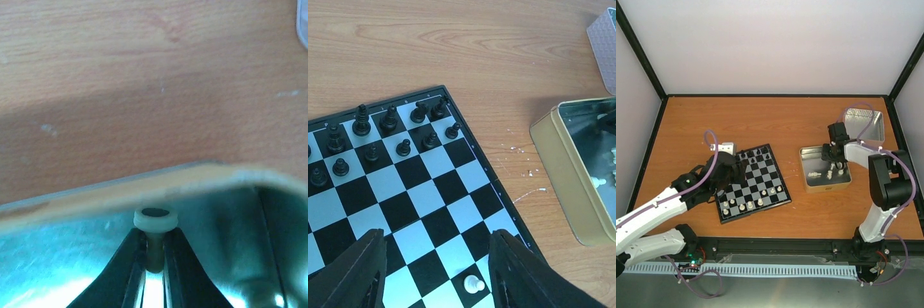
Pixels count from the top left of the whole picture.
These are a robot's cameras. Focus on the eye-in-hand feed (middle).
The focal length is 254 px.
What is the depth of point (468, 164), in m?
0.30
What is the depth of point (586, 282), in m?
0.30
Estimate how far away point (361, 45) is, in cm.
33.9
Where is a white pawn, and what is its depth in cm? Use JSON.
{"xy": [473, 283], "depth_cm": 24.1}
